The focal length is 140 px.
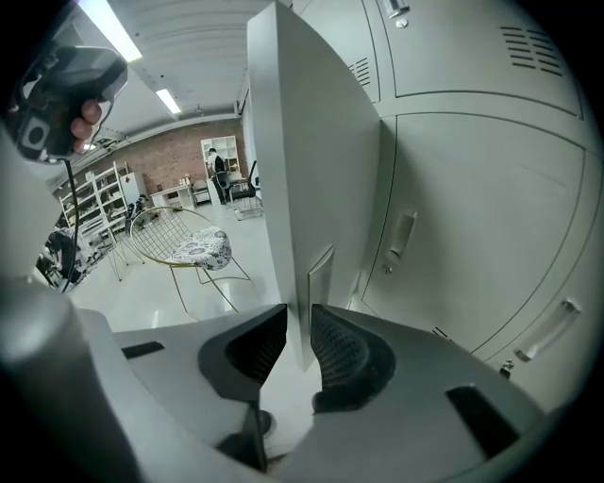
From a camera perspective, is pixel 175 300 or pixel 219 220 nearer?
pixel 175 300

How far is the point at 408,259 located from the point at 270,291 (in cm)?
103.6

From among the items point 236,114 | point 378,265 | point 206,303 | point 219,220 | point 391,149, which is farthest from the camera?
point 236,114

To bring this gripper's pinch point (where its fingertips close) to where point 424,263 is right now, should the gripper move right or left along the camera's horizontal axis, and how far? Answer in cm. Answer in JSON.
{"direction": "right", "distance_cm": 21.3}

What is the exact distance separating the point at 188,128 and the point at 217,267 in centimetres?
492.9

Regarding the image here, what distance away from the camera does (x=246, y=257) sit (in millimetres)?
1480

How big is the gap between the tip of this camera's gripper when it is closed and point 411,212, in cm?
22.7

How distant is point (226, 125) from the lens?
333.9 cm

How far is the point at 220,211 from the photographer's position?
3121mm

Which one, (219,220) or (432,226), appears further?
(219,220)

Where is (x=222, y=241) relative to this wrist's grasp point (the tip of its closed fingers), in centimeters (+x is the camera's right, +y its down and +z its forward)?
(-48.8, -3.2, 73.2)

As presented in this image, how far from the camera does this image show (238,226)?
2227 millimetres

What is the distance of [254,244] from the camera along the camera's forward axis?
1693mm

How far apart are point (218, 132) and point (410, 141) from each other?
16.714ft

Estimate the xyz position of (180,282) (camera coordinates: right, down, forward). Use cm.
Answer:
(-123.7, 46.6, 118.3)

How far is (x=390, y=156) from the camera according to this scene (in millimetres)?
196

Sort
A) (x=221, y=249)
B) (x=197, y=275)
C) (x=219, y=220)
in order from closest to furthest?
(x=221, y=249)
(x=197, y=275)
(x=219, y=220)

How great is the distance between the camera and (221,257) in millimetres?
757

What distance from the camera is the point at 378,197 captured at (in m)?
0.24

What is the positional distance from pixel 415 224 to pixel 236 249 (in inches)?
68.06

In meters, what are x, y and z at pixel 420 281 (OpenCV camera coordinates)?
(0.212, 0.077, 0.200)

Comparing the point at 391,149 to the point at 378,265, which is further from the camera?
the point at 378,265

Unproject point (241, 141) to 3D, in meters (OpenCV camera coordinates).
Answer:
(-1.799, -2.933, 3.681)

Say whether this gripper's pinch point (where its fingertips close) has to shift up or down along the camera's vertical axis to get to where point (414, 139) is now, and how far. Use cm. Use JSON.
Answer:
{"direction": "up", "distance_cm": 19.8}

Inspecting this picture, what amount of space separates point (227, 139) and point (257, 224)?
3367 mm

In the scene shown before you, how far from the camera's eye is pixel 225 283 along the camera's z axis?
1.14 meters

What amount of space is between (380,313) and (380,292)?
0.06m
